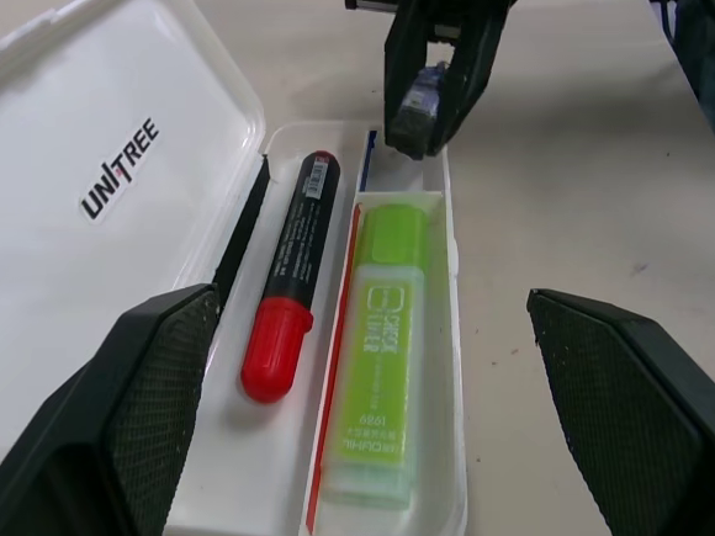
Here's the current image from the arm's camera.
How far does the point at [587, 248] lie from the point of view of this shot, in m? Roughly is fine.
0.20

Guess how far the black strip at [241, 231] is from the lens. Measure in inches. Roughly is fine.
8

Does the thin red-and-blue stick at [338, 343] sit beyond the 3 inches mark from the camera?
Yes.

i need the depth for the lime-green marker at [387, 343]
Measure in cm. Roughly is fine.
15

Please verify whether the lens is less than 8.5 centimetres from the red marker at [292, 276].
No.

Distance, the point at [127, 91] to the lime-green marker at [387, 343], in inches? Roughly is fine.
5

